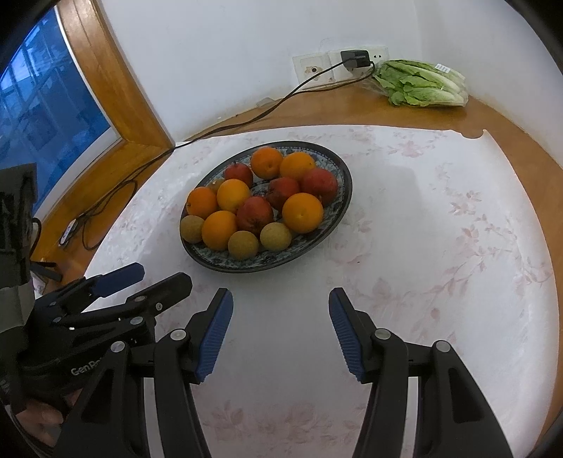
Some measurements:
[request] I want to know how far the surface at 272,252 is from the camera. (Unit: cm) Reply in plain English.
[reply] Roughly 17 centimetres from the viewpoint.
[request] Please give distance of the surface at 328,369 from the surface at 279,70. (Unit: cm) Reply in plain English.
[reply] Around 53 centimetres, point to point.
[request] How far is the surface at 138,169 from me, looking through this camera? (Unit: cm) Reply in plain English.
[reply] The depth is 41 centimetres.
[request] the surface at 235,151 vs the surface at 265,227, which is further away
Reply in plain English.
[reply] The surface at 235,151, it's more distant.
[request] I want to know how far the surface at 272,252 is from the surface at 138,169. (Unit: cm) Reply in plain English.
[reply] They're about 44 centimetres apart.
